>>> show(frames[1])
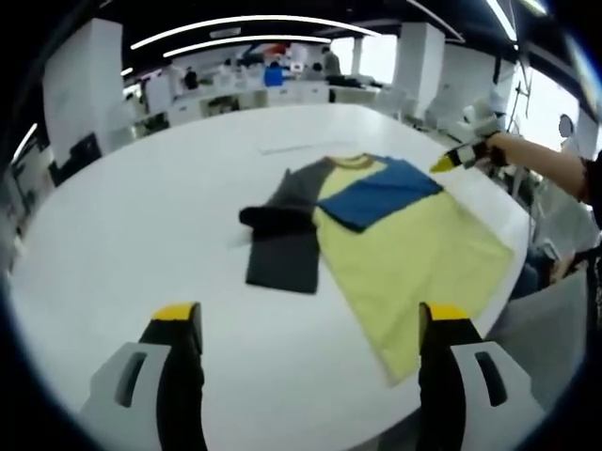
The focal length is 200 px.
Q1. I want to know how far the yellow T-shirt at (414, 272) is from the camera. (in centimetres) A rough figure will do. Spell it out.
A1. Twenty-four centimetres.

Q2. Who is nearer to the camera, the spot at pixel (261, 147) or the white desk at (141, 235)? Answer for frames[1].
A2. The white desk at (141, 235).

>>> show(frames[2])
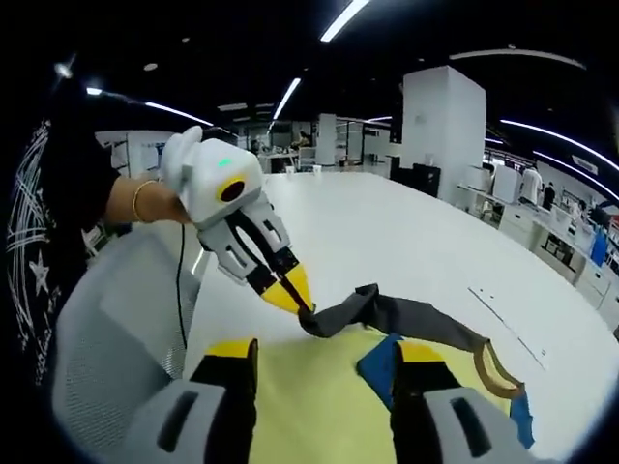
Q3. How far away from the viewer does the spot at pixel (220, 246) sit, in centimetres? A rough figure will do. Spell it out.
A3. Seventeen centimetres.

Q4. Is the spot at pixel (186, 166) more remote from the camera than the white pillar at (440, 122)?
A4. Nope.

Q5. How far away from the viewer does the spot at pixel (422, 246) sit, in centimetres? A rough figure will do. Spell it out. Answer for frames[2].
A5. Fifty-five centimetres.

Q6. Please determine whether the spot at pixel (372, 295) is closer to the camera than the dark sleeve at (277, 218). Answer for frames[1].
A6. Yep.

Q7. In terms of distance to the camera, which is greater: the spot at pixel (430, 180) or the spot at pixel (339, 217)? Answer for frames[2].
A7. The spot at pixel (430, 180).

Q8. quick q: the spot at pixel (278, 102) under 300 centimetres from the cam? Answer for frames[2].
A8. Nope.

